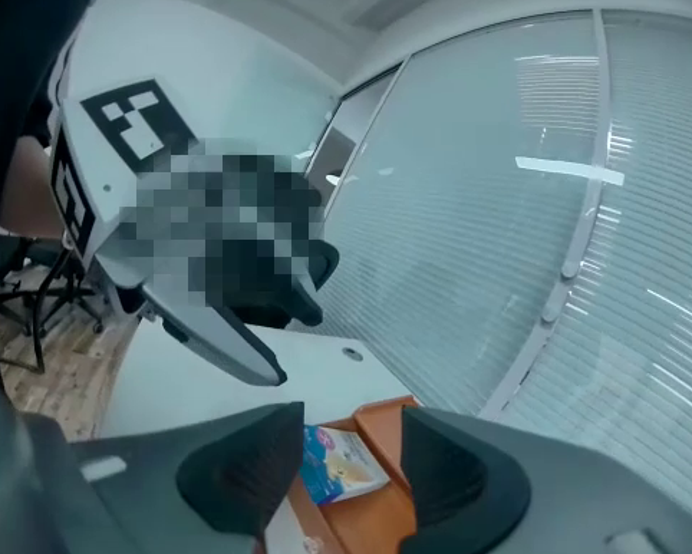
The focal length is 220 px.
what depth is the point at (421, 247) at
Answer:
about 67.5 cm
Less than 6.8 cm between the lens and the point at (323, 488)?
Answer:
no
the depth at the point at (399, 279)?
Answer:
about 70.5 cm
